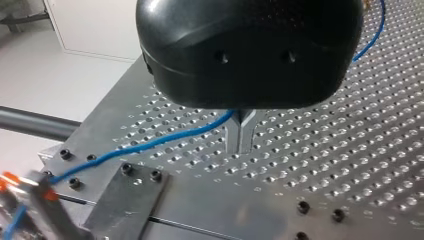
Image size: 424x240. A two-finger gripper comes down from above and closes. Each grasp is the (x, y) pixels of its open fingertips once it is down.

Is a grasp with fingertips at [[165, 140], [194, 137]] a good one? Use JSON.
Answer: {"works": false, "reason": "too_narrow"}

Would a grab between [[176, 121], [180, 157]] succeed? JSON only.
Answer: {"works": true}

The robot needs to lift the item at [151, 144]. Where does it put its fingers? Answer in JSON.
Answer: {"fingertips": [[179, 128], [180, 149]]}

